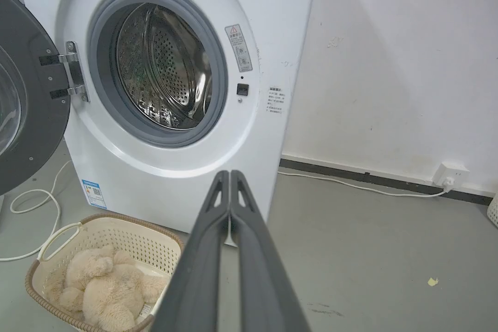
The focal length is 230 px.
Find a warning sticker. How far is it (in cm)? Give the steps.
Position in the image: (232, 30)
Edge pixels: (232, 26), (247, 71)
Size in the image = √((247 − 232)² + (71 − 26)²) = 47 px
Actual size ≈ 8.1 cm
Distance = focal length × actual size / size in the image = 230 × 8.1 / 47 = 39.6 cm
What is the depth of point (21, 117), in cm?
46.7
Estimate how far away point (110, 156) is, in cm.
62.6
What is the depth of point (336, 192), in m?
0.96
